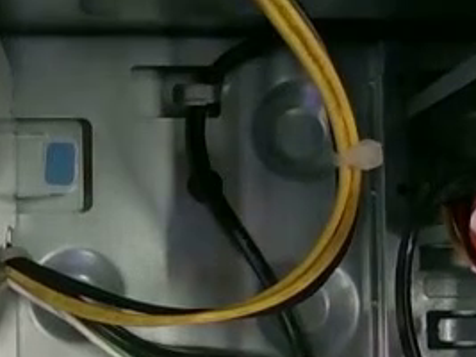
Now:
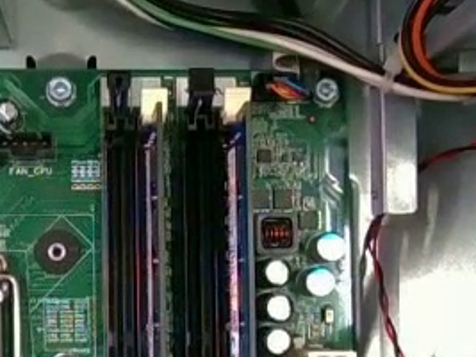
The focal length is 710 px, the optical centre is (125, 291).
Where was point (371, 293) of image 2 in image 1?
out of view
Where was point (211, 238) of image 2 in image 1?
out of view
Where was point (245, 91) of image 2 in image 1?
out of view
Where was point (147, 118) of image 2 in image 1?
out of view
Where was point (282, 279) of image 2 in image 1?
out of view
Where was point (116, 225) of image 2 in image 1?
out of view
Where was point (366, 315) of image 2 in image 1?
out of view
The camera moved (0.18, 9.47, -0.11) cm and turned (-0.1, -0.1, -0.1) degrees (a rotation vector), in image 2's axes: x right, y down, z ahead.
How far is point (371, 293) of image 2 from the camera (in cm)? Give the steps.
Same point in image 1: out of view, so can't triangulate
Depth ≈ 20.3 cm
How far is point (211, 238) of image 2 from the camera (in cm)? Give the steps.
Same point in image 1: out of view, so can't triangulate
Depth ≈ 18.4 cm
